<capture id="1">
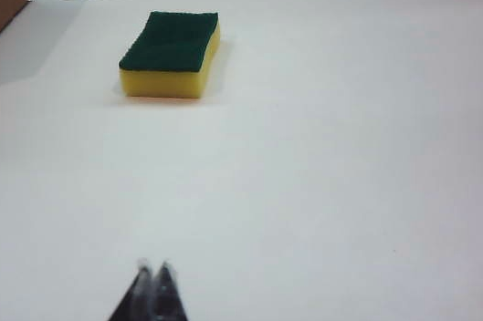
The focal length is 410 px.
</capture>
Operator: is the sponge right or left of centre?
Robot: left
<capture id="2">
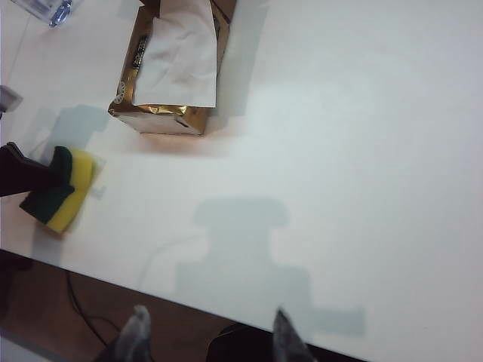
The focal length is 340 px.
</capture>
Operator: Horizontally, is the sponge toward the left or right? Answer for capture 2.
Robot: left
